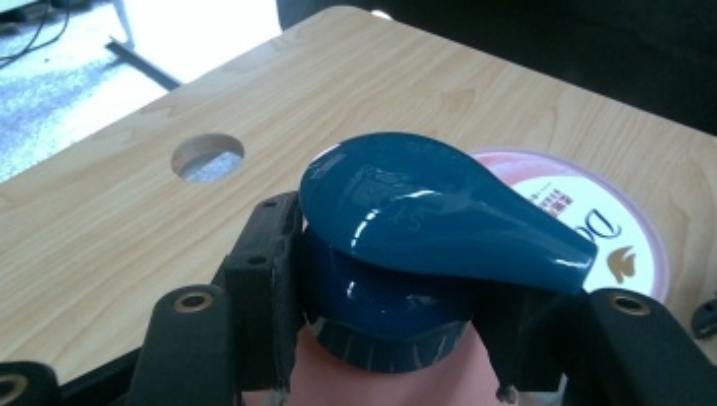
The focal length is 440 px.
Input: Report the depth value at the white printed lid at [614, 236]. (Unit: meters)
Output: It's roughly 0.172 meters from the lens.
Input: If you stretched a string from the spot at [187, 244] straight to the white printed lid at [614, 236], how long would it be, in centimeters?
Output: Straight line: 21.3 centimeters.
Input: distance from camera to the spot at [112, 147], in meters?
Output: The camera is 0.308 meters from the spot at [112, 147].
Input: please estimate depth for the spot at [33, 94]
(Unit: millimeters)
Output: About 1415 millimeters.
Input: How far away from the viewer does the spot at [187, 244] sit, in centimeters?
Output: The spot at [187, 244] sits about 25.2 centimeters away.
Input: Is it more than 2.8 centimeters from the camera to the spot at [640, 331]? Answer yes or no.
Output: yes
